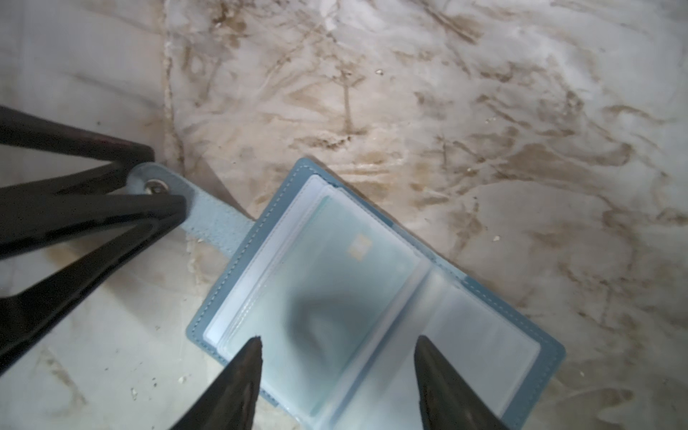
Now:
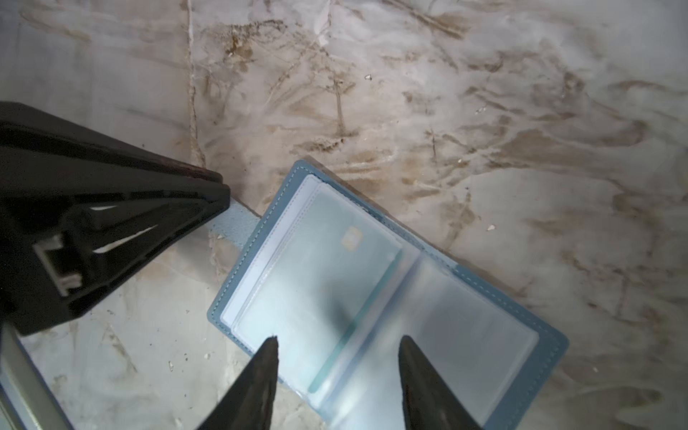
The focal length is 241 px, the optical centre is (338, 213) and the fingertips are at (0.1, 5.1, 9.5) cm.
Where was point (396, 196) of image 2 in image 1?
[405, 202]
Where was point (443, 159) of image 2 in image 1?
[453, 167]
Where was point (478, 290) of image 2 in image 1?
[487, 302]
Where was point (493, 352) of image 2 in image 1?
[496, 363]
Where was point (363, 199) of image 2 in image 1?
[371, 204]
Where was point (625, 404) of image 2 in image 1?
[604, 404]
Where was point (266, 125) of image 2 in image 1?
[261, 113]
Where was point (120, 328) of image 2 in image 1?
[63, 351]
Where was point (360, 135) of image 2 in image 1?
[369, 134]
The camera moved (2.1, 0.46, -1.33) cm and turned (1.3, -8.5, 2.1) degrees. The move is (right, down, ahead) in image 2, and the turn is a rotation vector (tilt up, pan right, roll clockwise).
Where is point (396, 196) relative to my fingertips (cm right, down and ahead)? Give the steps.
Same point in image 1: (405, 202)
Lens distortion: small
Corrected for the turn = (405, 202) rotated by (-1.3, 8.5, -2.1) degrees = (445, 204)
Disparity in x = 445 - 396 = 49 px
Pixels from centre = 445 - 338 = 107 px
Depth = (focal length · move right - pixels from centre · move ahead) / disparity = (241 · 2.1 - 107 · (-1.33)) / 49 = (506.1 - (-142.31)) / 49 = 648.41 / 49 = 13.2 cm
Right of the camera = (x - centre x) · depth / focal length = (396 - 338) · 13.2 / 241 = 3.2 cm
Down from the camera = (y - centre y) · depth / focal length = (196 - 213) · 13.2 / 241 = -0.9 cm
From the fingertips = (right, down, depth) - fingertips = (3.2, -0.9, 13.2) - (0.1, 5.1, 9.5) = (3.1, -6.0, 3.7) cm
If I closed now, would that point be between the fingertips? no
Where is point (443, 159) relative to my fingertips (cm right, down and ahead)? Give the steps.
Same point in image 1: (453, 167)
Lens distortion: small
Corrected for the turn = (453, 167) rotated by (-1.3, 8.5, -2.1) degrees = (498, 164)
Disparity in x = 498 - 443 = 55 px
Pixels from centre = 498 - 338 = 160 px
Depth = (focal length · move right - pixels from centre · move ahead) / disparity = (241 · 2.1 - 160 · (-1.33)) / 55 = (506.1 - (-212.8)) / 55 = 718.9 / 55 = 13.1 cm
Right of the camera ≈ 5.7 cm
Down from the camera ≈ -2.7 cm
From the fingertips = (right, down, depth) - fingertips = (5.7, -2.7, 13.1) - (0.1, 5.1, 9.5) = (5.6, -7.8, 3.6) cm
If I closed now, would that point be between the fingertips? no
